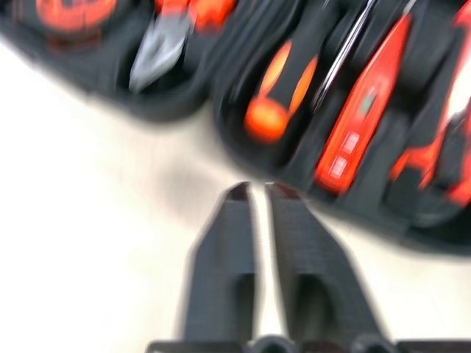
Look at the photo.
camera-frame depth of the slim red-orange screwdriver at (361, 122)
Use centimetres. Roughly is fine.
14 centimetres
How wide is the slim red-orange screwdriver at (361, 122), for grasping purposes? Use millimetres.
18 millimetres
